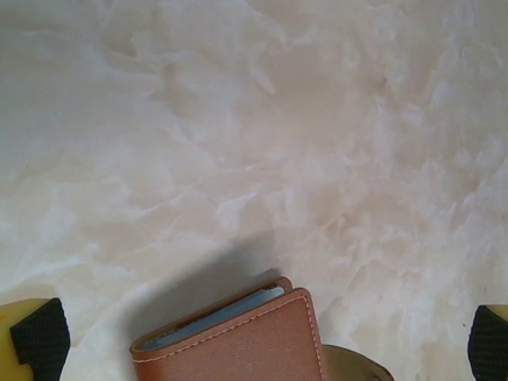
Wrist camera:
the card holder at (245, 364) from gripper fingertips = 98 millimetres.
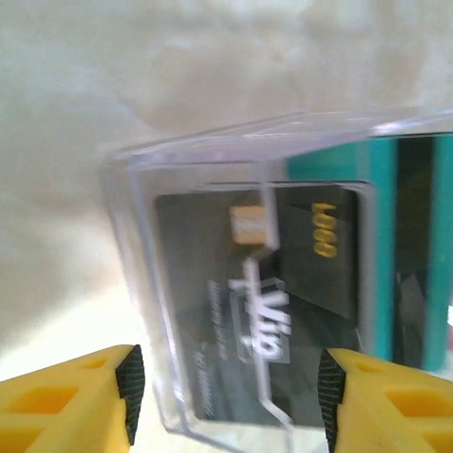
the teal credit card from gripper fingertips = 79 millimetres.
